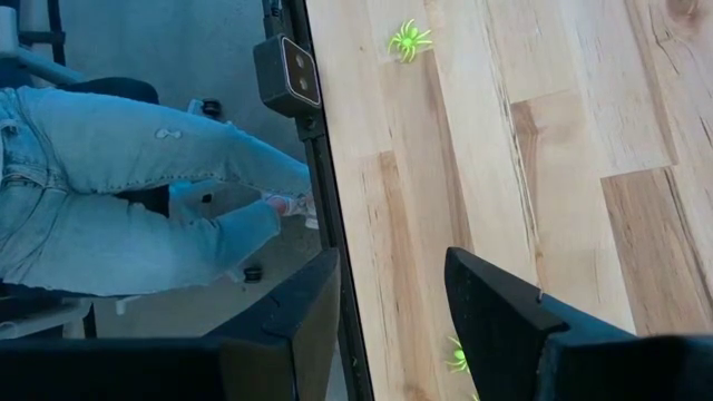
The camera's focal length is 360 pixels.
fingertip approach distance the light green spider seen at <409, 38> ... 210 millimeters.
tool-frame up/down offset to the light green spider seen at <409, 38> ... Up by 74 millimeters.
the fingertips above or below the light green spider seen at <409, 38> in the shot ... Below.
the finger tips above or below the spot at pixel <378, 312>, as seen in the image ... Above.
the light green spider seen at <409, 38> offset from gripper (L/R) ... Right by 25 millimeters.
